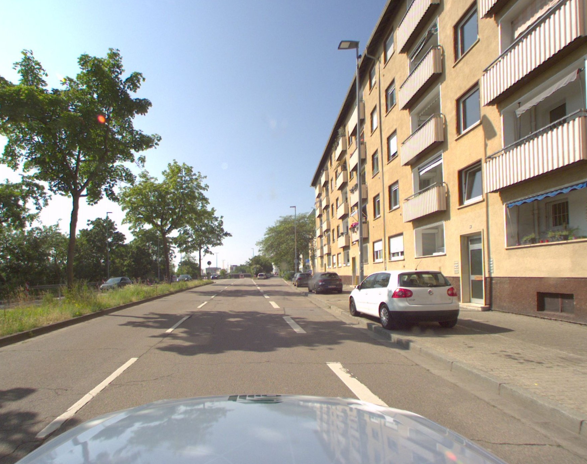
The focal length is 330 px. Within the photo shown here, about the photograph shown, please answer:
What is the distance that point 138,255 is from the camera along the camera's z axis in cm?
5477

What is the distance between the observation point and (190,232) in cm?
4193

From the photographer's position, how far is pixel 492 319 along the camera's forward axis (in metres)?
9.62

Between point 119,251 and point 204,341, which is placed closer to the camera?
point 204,341

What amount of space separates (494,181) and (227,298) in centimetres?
1379

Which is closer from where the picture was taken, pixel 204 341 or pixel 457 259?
pixel 204 341

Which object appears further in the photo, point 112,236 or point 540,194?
point 112,236

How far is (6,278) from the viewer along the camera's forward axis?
26067 millimetres

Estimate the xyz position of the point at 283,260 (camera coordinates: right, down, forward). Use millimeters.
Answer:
(-2657, 6357, 71222)

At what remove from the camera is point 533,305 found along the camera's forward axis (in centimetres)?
989

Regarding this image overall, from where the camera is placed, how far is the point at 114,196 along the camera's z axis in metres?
13.5

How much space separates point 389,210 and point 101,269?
1579 inches

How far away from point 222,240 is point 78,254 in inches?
716

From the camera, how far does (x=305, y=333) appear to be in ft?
26.5

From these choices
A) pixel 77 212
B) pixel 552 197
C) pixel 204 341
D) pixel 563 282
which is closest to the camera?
pixel 204 341

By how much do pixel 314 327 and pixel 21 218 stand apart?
83.8 ft

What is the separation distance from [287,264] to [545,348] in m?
59.2

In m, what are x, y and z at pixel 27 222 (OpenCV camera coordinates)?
(-23.62, -0.95, 26.17)

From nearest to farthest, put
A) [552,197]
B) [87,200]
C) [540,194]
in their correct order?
[540,194] < [552,197] < [87,200]

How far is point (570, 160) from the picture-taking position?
28.4ft

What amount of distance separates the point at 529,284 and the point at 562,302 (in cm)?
94

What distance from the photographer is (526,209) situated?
1153 centimetres

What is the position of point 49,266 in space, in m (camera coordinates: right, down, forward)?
(-24.60, 3.30, 29.49)
